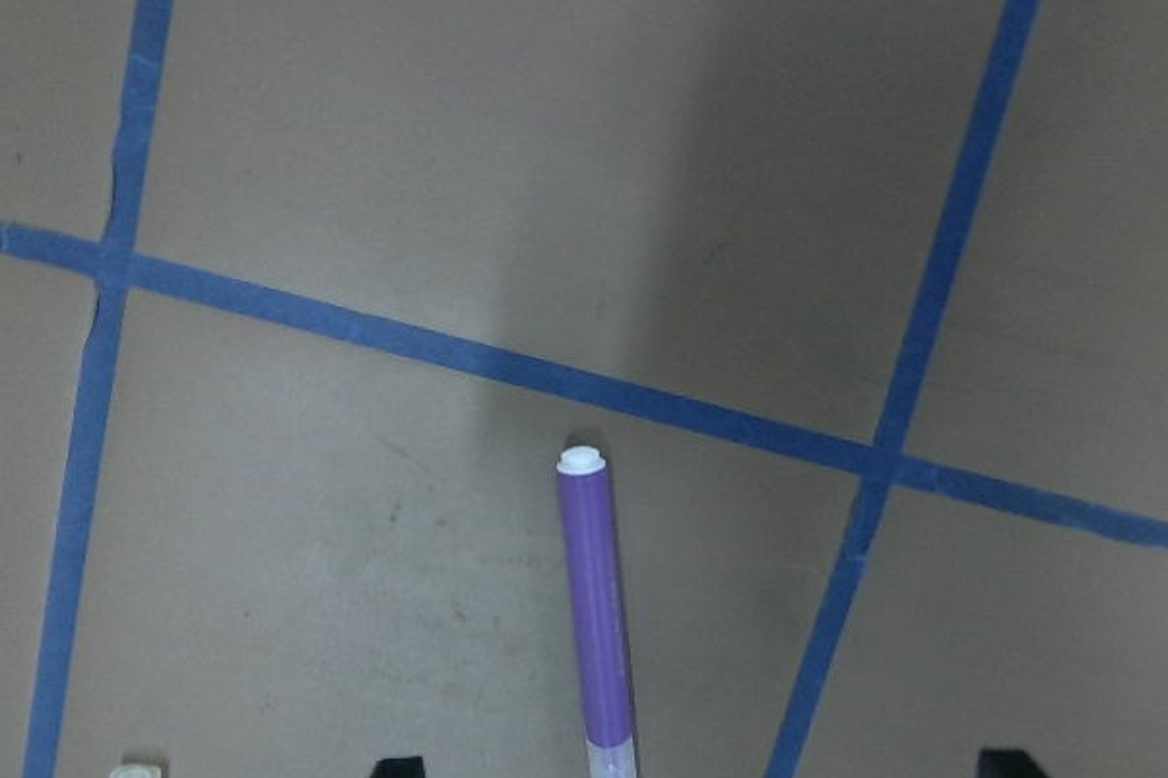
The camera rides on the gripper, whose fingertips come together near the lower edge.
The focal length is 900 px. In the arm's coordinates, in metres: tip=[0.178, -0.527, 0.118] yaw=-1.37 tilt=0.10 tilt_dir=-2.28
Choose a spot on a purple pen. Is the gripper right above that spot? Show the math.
Purple pen: at (584, 484)
Going straight down, the gripper lands at: (640, 545)
Error right in the image ≈ -0.017 m
Error up in the image ≈ 0.025 m
Image right, in the arm's axes = (cos(yaw), sin(yaw)) = (cos(-1.37), sin(-1.37)) = (0.199, -0.980)
Image up, in the arm's axes = (-sin(yaw), cos(yaw)) = (0.980, 0.199)
Move = error right · image right + error up · image up = -0.017 · (0.199, -0.980) + 0.025 · (0.980, 0.199) = (0.021, 0.022) m
Target = tip + move = (0.178, -0.527) + (0.021, 0.022) = (0.199, -0.505) m
Length of the move = √(0.021² + 0.022²) = 0.030 m
Lined up (within 0.02 m)? 0.030 ≥ 0.02, so no
